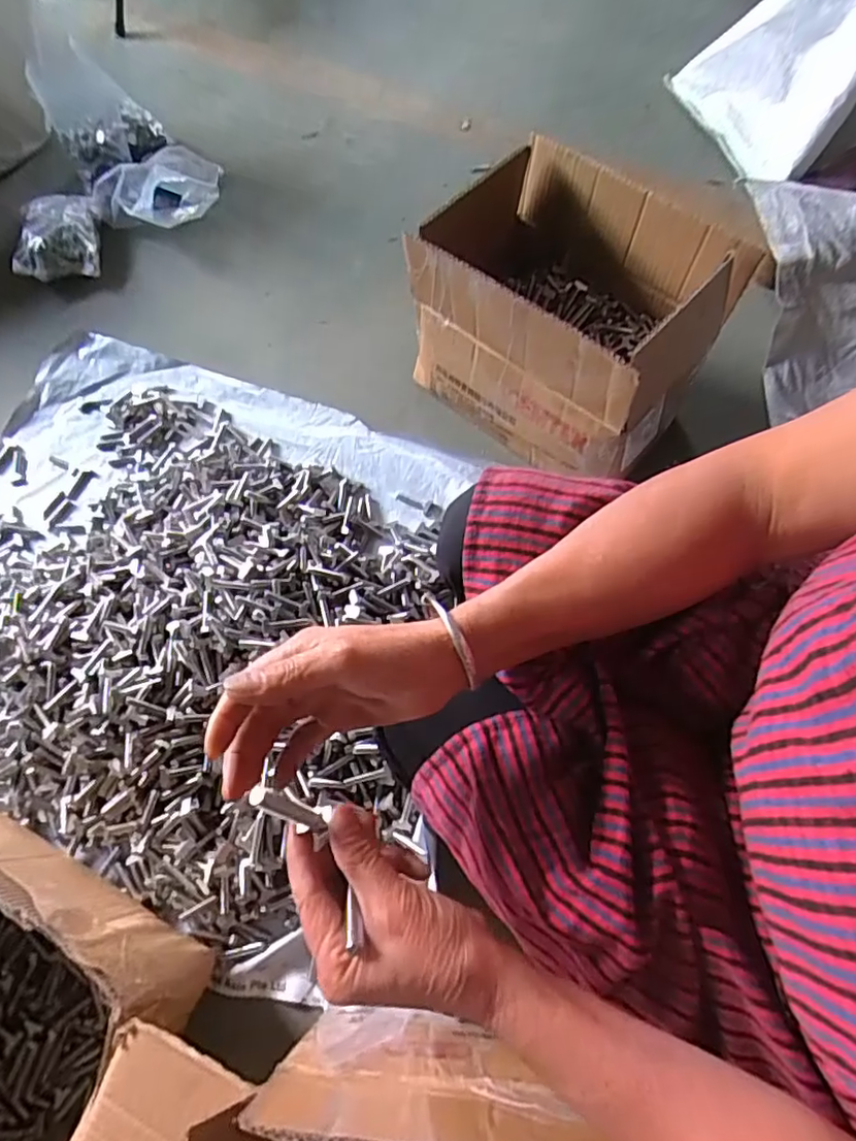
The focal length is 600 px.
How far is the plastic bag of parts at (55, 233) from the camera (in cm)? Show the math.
Endpoints: (12, 254), (100, 254)
Real size ≈ 15.6 cm
Size in the image = 100 - 12 = 88 px
Depth = focal length * real size / size in the image = 600 * 15.6 / 88 = 106.4 cm
